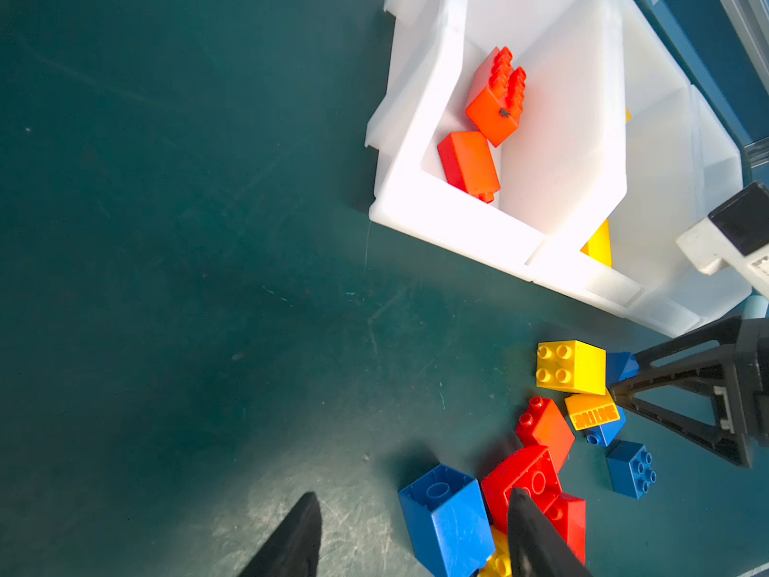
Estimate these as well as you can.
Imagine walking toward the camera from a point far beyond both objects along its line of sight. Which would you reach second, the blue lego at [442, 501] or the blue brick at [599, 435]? the blue lego
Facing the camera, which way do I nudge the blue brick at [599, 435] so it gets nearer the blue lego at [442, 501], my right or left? right
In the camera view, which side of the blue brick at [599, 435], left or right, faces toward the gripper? left
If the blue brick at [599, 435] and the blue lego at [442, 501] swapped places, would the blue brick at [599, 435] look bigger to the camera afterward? yes
